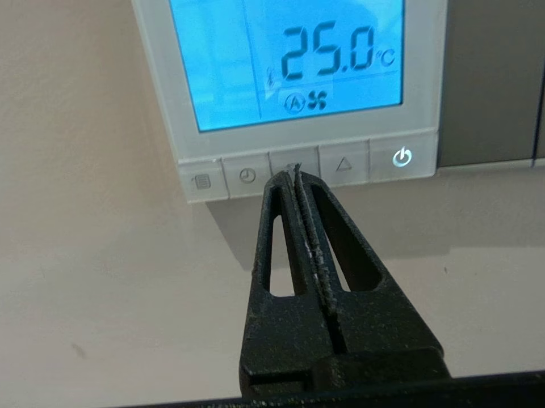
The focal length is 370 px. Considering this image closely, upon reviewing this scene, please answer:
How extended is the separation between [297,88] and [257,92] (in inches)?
0.47

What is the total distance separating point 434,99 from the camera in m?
0.110

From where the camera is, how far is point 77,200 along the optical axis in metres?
0.145

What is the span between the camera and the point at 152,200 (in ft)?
0.474

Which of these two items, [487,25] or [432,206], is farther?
[432,206]

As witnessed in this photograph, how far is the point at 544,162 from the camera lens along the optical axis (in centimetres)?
11.8

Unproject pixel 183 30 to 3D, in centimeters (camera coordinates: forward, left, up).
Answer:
(10.2, 2.5, 4.9)

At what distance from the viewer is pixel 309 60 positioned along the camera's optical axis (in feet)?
0.349

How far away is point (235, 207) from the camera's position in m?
0.145

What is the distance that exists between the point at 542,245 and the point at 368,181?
0.085 metres

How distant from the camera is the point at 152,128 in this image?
131 millimetres

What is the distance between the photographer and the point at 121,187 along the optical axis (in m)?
0.142

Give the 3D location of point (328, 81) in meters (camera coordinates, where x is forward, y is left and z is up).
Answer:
(0.109, -0.016, 0.036)

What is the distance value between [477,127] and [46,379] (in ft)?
0.807

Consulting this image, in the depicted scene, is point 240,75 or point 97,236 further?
point 97,236

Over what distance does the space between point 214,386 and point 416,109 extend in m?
0.172

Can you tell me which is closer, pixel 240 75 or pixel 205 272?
pixel 240 75
